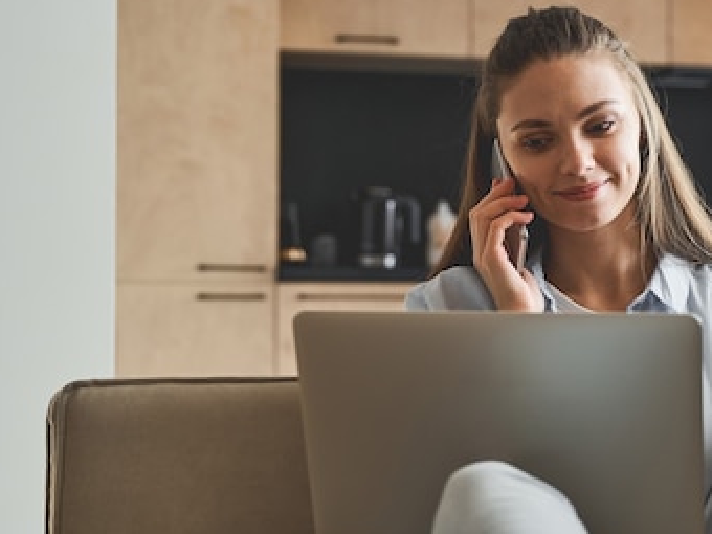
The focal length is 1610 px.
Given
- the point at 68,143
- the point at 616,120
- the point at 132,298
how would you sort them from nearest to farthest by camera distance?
1. the point at 616,120
2. the point at 68,143
3. the point at 132,298

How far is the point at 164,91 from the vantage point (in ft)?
14.5

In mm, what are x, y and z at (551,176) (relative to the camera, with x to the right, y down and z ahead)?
(228, -105, 1870)

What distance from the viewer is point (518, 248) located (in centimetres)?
193

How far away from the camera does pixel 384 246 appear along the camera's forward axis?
474 centimetres

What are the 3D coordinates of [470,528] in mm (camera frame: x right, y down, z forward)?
(84, 192, 1178)

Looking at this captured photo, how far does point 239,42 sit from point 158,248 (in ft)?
2.00

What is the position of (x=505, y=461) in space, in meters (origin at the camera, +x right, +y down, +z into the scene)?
(0.13, 0.16, 1.34)

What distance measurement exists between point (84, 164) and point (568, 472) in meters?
1.45

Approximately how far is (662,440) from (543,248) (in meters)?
0.68

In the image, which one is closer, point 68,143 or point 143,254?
point 68,143

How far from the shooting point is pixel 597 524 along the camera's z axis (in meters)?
1.34

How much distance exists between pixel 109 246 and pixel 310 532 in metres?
0.92

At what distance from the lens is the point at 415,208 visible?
483 centimetres

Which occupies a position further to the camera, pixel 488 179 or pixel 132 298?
pixel 132 298

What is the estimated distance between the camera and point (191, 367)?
4419 millimetres

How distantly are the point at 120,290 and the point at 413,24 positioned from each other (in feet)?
3.77

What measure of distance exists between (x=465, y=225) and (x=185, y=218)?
2.48m

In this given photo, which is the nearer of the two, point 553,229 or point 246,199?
point 553,229

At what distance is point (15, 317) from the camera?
8.45 ft

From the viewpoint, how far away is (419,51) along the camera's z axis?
467 cm

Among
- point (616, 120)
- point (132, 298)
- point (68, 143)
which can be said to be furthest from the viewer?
point (132, 298)

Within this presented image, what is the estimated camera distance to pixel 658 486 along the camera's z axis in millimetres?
1327
